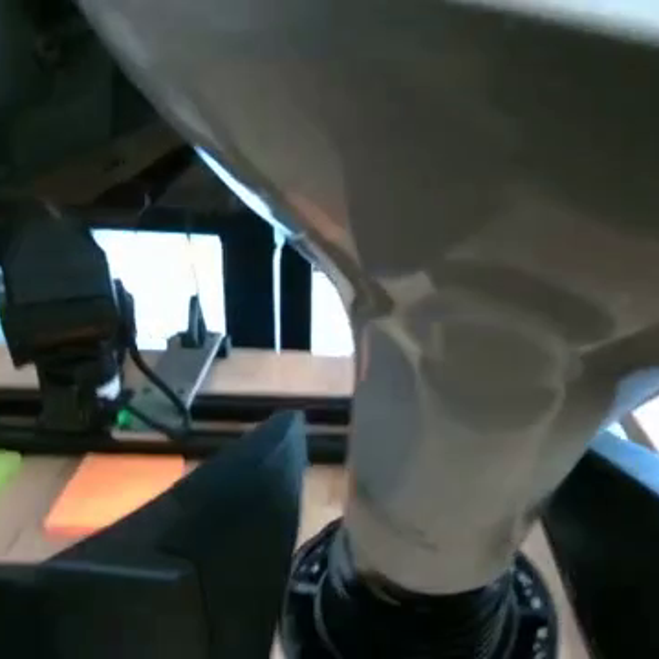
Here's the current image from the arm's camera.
How far must I translate sideways so my jaws align with the black socket located at (416, 626) (millimeters)? Count right as positive. Answer: -2
